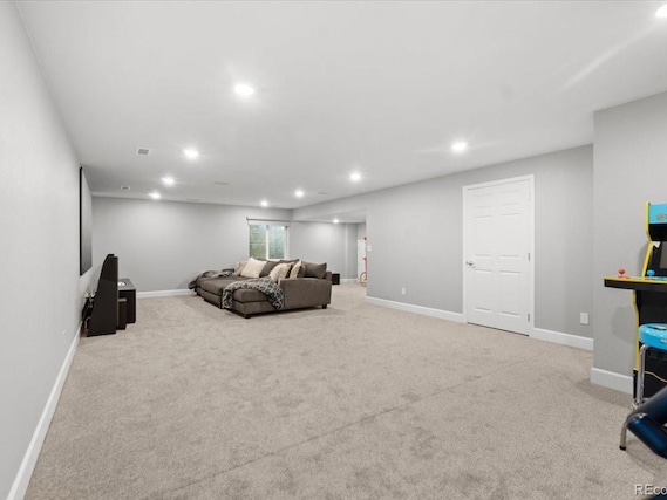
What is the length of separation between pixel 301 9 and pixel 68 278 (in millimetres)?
3393

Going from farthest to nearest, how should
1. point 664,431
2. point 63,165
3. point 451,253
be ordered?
point 451,253 → point 63,165 → point 664,431

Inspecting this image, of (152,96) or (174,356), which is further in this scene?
(174,356)

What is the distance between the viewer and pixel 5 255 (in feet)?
4.94

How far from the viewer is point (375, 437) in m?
2.11

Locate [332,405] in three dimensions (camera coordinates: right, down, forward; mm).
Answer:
(-7, 1120, 2533)

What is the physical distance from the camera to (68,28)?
1962 millimetres

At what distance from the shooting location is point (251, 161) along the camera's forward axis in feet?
15.8

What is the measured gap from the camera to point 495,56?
222 cm

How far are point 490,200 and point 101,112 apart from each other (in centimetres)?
471

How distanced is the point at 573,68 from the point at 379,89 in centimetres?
131

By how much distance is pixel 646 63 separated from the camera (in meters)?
2.28

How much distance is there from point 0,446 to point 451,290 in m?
5.22

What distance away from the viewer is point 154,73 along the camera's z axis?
8.01 feet

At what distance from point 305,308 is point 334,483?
16.1ft

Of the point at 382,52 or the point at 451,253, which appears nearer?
the point at 382,52

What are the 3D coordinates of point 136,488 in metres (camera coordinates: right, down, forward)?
(-0.93, 1.13, 1.68)

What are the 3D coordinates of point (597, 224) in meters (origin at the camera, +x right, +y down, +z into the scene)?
(2.23, -0.22, 2.97)

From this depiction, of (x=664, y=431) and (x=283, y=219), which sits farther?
(x=283, y=219)

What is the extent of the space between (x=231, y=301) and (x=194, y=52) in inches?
182

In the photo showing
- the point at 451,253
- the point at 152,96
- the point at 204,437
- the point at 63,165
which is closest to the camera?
the point at 204,437

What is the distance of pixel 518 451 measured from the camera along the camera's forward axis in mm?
1965

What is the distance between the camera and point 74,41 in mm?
2078
